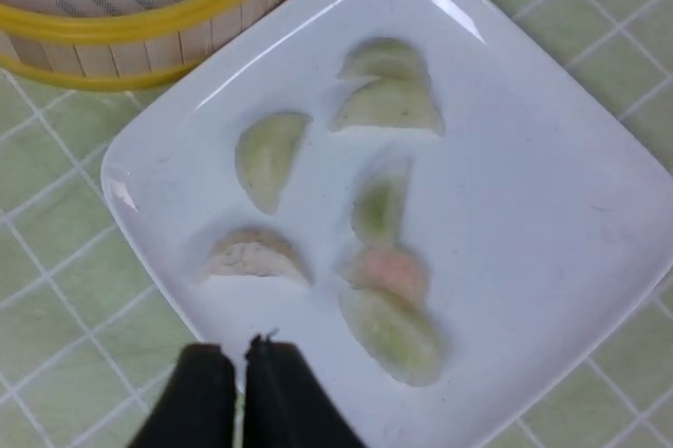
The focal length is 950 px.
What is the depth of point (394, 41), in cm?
52.1
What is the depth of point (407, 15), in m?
0.528
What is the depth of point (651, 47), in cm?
52.7
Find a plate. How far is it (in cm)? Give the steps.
Location: (547, 218)
Edges: (230, 44), (555, 382)
Apparent span = sqrt((555 - 230)^2 + (382 - 44)^2) = 469 px
Actual span: about 23.5 cm
Distance = focal length * actual span / apparent span = 950 * 23.5 / 469 = 47.6 cm
